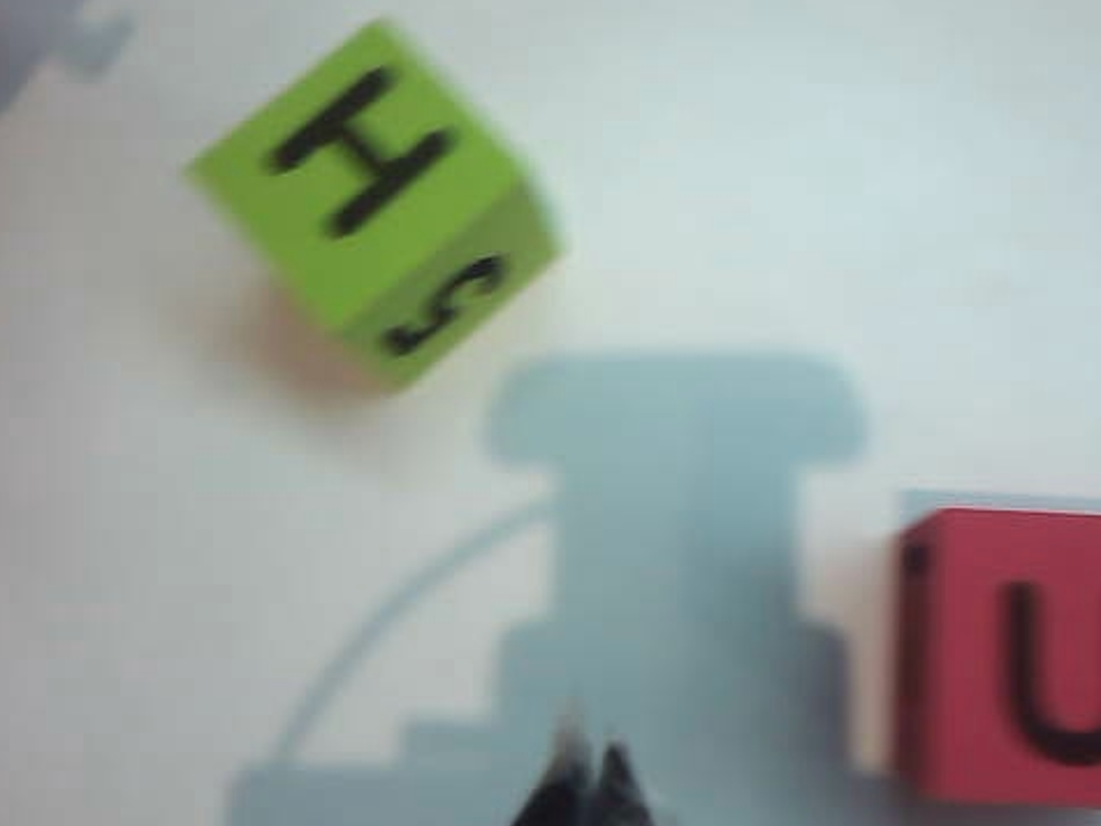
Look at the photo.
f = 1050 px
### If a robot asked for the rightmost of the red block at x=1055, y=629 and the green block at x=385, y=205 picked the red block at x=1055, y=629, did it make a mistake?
No

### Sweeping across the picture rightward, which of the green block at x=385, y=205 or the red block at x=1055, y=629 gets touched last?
The red block

